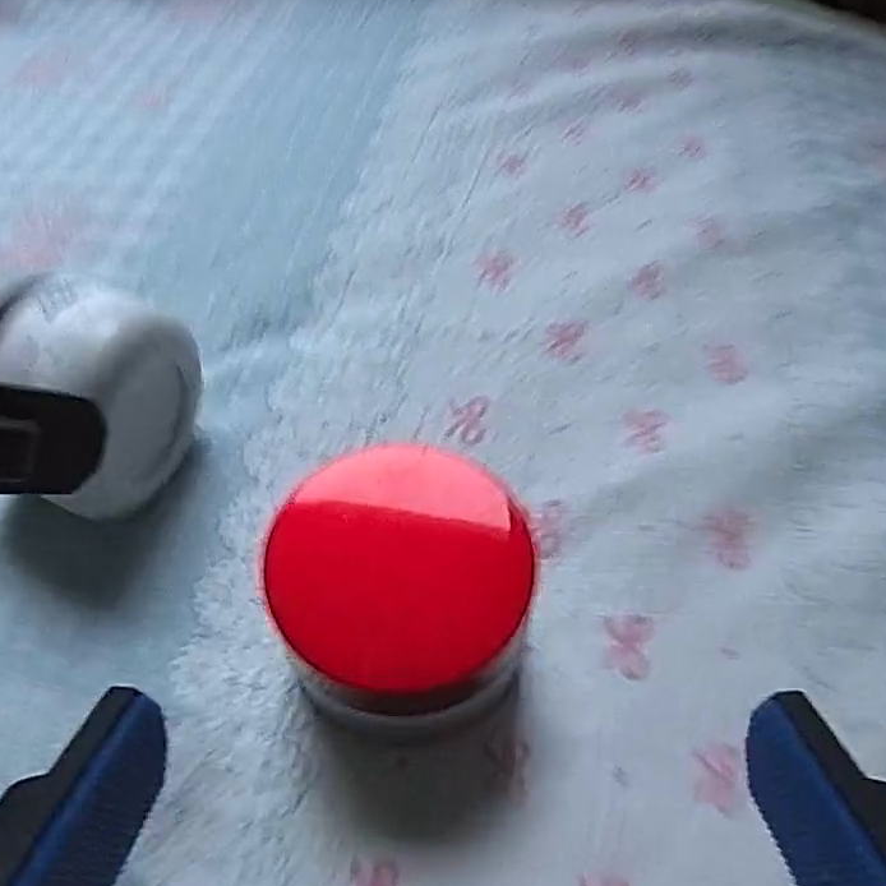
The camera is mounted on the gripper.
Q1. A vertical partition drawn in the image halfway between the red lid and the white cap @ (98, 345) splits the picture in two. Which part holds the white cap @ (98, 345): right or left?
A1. left

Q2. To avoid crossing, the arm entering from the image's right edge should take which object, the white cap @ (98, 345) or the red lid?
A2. the red lid

